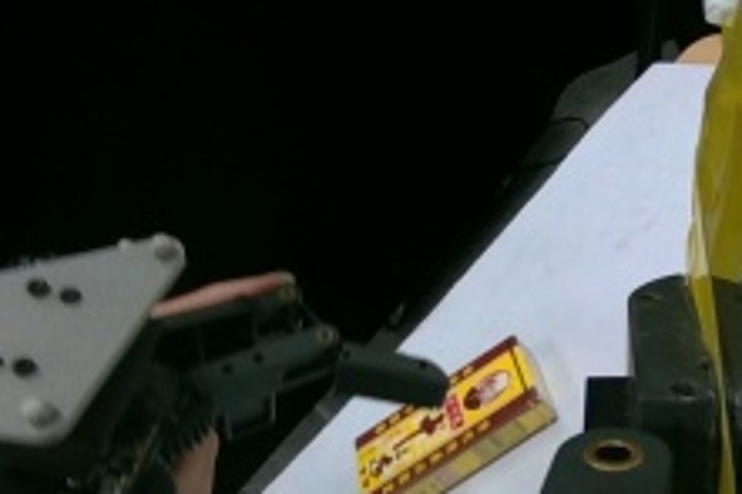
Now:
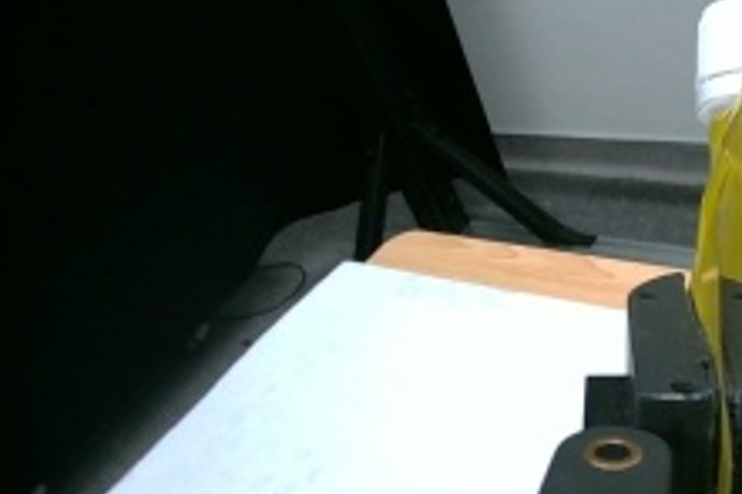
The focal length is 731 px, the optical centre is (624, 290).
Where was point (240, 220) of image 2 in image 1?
[533, 76]
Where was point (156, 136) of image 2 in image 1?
[466, 0]
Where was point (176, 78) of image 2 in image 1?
out of view
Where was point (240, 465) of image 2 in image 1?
[587, 222]
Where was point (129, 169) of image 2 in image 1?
[447, 32]
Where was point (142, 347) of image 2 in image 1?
[464, 191]
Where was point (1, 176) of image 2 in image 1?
[361, 43]
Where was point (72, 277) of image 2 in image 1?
[412, 129]
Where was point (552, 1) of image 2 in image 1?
out of view
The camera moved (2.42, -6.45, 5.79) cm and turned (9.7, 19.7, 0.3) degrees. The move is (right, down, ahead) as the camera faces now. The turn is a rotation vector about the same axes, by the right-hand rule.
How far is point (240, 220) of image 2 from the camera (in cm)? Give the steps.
Same point in image 1: (533, 76)
Lens distortion: small
Without the rotation = (533, 76) rotated by (-9.7, -19.7, -0.3) degrees = (262, 192)
Shift in y = 192 - 220 = -28 px
Pixels from centre = 192 - 290 = -98 px
Depth = (focal length × move down - pixels from centre × move ahead) / shift = (731 × (-6.45) - (-98) × 5.79) / (-28) = (-4714.95 - (-567.42)) / (-28) = -4147.53 / (-28) = 148.1 cm
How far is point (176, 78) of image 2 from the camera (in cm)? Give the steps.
Same point in image 1: out of view, so can't triangulate
Estimated depth ≈ 127.4 cm
